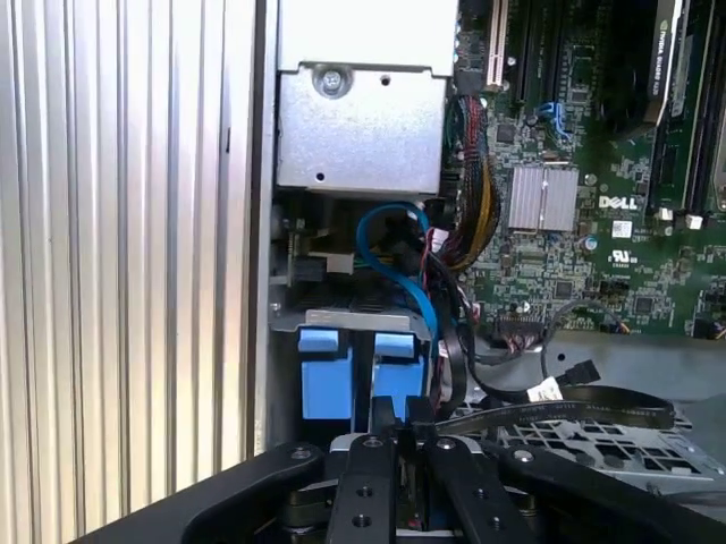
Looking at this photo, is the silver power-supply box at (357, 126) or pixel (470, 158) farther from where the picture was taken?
pixel (470, 158)
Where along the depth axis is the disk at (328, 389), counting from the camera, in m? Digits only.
0.19
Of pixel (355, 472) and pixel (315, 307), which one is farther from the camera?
pixel (315, 307)
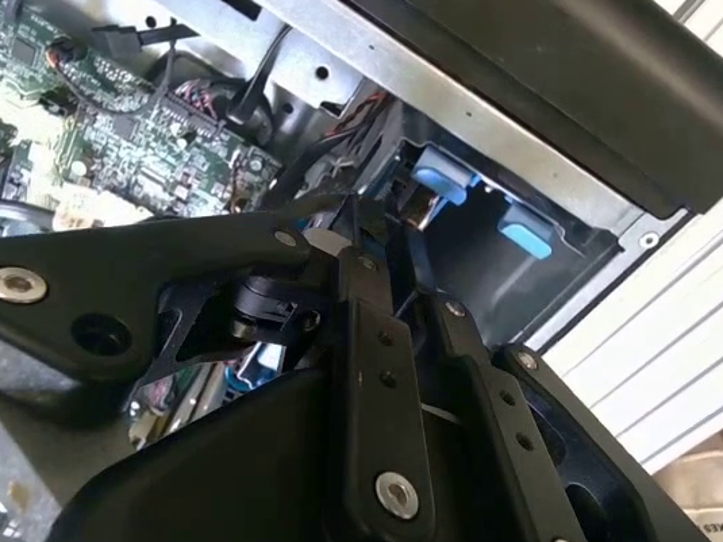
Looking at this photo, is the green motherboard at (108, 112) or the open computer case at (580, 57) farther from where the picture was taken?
green motherboard
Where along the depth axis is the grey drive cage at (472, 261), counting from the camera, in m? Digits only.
0.23
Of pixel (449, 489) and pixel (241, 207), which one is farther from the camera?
pixel (241, 207)
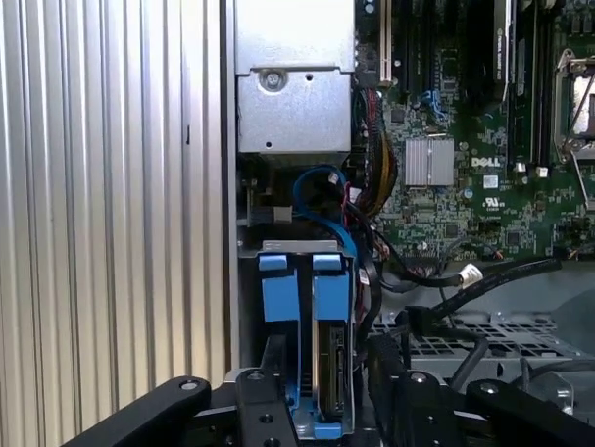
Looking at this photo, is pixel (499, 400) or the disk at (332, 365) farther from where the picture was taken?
disk at (332, 365)
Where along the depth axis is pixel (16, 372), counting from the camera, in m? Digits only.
0.39
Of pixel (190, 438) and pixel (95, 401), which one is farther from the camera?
pixel (95, 401)
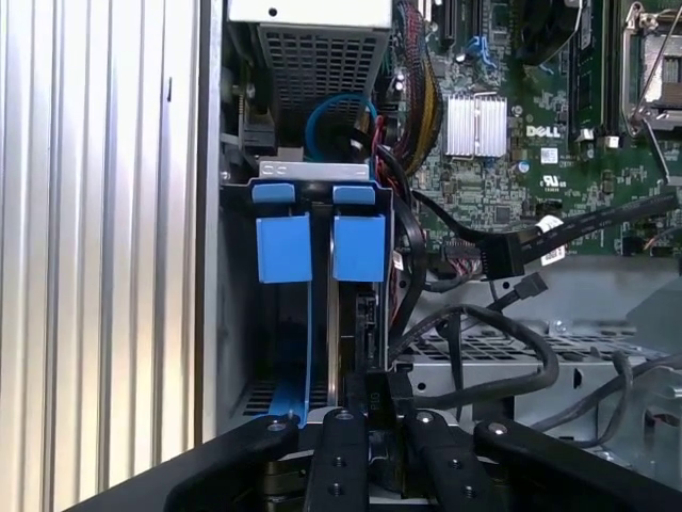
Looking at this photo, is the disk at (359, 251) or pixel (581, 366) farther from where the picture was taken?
pixel (581, 366)
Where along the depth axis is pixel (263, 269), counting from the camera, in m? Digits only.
0.17
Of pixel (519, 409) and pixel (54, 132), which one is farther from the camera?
pixel (54, 132)
